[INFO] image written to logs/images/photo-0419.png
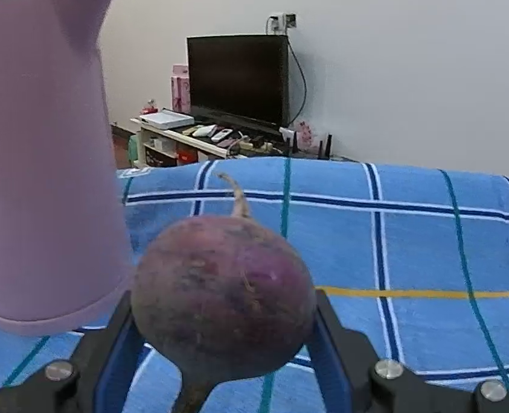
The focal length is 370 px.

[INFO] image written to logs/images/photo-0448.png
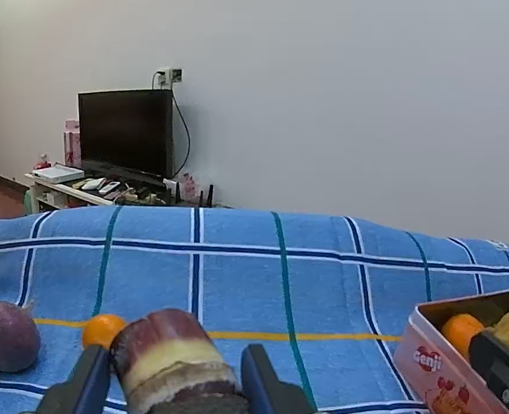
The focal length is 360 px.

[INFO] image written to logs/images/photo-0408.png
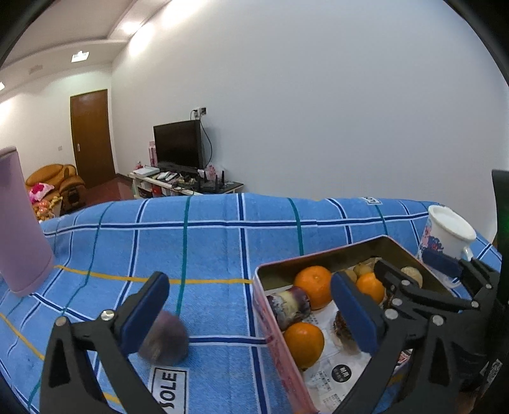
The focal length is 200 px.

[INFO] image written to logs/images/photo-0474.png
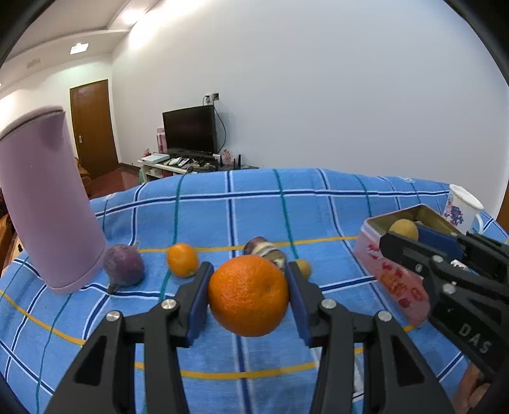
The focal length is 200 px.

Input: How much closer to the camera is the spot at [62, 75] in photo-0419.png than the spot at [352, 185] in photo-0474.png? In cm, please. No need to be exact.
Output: 12
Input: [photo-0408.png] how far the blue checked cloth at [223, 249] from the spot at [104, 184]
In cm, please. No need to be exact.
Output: 440
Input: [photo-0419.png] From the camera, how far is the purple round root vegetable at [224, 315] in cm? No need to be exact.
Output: 8
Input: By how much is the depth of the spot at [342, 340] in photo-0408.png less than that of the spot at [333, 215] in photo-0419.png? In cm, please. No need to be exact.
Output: 16
